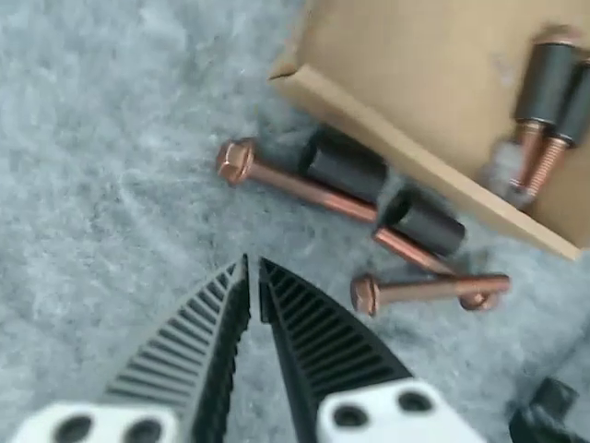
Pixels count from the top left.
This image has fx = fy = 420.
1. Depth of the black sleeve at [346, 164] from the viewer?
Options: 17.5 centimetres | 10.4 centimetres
17.5 centimetres
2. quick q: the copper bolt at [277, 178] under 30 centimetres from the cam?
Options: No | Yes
Yes
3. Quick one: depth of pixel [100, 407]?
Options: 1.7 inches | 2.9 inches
2.9 inches
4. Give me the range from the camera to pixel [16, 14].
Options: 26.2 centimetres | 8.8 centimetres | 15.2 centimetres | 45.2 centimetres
15.2 centimetres
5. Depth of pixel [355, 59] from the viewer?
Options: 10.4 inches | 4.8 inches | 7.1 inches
7.1 inches
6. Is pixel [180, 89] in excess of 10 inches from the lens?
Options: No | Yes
No
